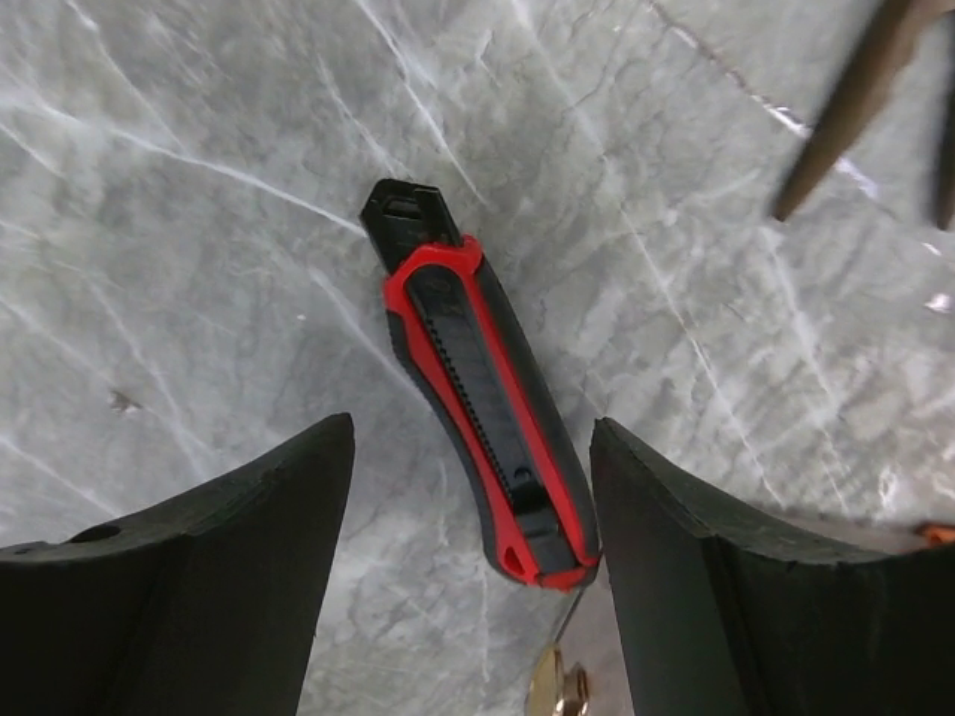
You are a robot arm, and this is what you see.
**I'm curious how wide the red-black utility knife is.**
The red-black utility knife: about 32mm.

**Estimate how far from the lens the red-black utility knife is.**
Roughly 161mm from the viewpoint.

